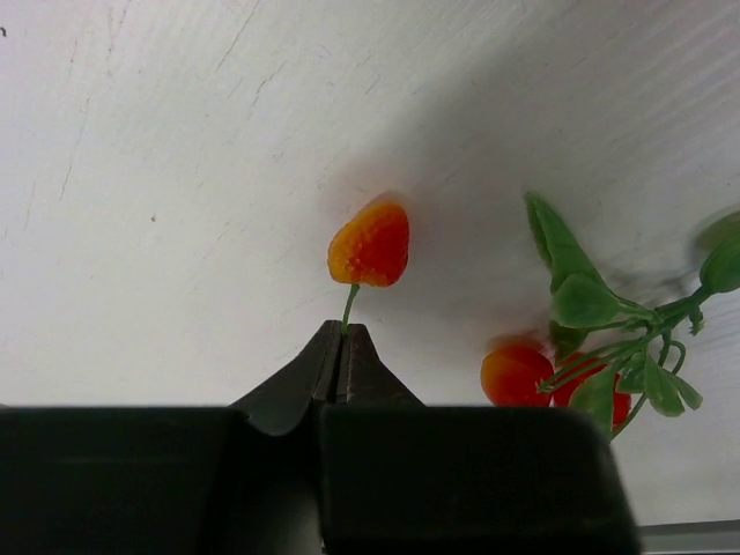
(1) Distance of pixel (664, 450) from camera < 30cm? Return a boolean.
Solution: True
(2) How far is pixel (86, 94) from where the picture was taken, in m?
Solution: Approximately 0.120m.
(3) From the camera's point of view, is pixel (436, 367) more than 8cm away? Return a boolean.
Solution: True
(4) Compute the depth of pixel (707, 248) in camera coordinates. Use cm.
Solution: Approximately 11.4cm.
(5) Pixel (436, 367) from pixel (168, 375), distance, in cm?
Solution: Approximately 14.4cm.
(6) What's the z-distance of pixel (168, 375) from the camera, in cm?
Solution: Approximately 23.7cm.
